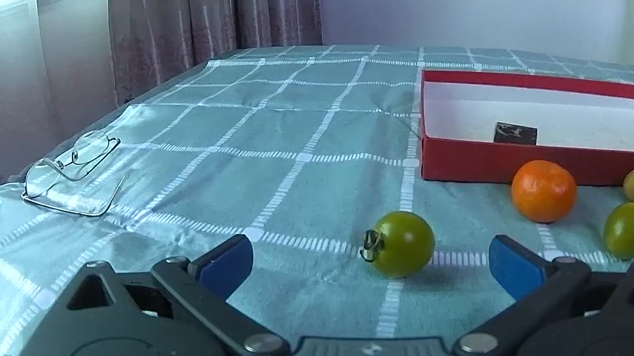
After turning this image a quarter turn clockwise, is the orange at (x=542, y=189) above or below the green tomato at (x=399, y=245)? below
If the arm was aimed at the green tomato at (x=399, y=245) but stopped at the orange at (x=542, y=189), on which side of its target did it miss, left or right? right
To turn away from the red box at (x=599, y=129), should the wrist camera pan right or left? left
Which has less clearance from the photo's top edge, the green tomato at (x=399, y=245) or the orange at (x=542, y=189)? the orange
